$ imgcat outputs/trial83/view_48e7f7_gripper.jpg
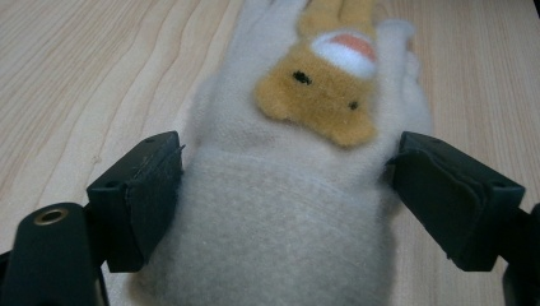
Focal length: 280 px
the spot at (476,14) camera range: 0.197 meters
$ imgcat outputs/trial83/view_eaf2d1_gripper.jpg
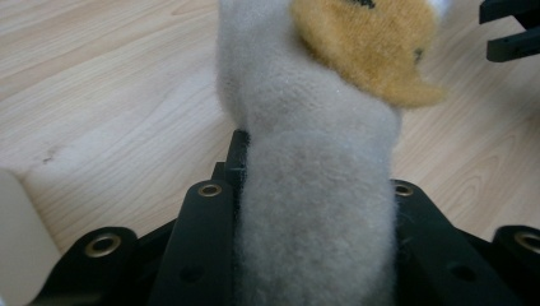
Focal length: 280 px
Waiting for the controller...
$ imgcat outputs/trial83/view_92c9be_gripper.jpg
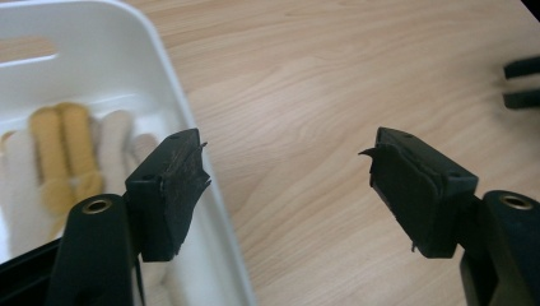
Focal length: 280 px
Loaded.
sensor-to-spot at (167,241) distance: 0.076 meters
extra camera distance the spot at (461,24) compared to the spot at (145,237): 0.299 meters
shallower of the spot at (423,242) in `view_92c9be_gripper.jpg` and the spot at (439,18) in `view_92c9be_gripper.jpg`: the spot at (423,242) in `view_92c9be_gripper.jpg`
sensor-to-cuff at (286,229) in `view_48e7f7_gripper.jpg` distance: 0.072 meters
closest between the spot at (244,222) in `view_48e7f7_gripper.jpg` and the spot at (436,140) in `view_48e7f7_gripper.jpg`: the spot at (244,222) in `view_48e7f7_gripper.jpg`
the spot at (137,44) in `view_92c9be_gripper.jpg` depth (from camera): 0.198 meters
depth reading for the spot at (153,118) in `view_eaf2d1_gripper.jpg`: 0.221 meters
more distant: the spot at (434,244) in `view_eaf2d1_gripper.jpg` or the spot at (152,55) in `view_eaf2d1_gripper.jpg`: the spot at (152,55) in `view_eaf2d1_gripper.jpg`
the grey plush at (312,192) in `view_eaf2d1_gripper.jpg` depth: 0.067 meters
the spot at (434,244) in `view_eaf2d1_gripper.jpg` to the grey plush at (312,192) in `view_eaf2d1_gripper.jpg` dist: 0.029 meters
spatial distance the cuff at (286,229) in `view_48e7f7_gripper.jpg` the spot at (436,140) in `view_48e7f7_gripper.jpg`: 0.057 meters
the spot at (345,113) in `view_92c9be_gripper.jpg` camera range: 0.287 meters
